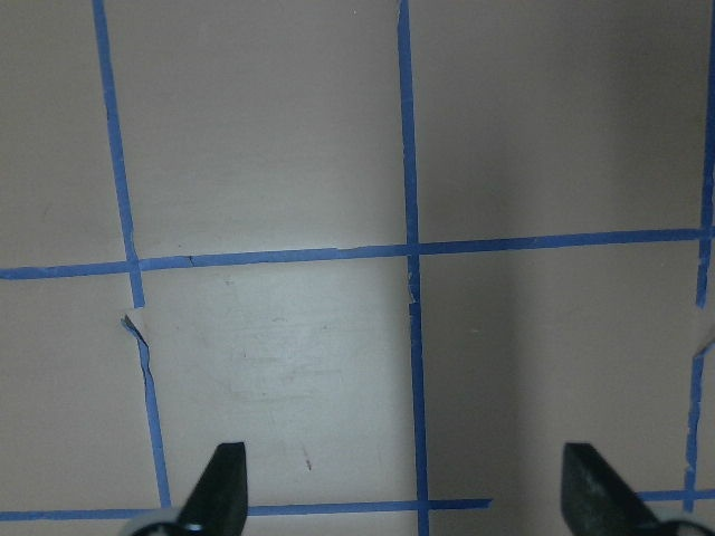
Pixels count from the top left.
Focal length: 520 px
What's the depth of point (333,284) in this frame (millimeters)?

Its depth is about 445 mm.

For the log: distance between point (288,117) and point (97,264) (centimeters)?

The distance is about 20.9 cm.

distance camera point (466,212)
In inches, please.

Its depth is about 16.9 in.

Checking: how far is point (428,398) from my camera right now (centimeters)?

I'd say 46.0 cm.

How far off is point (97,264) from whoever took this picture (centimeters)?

Approximately 44.8 cm.

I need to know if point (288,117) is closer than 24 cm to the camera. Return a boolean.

false

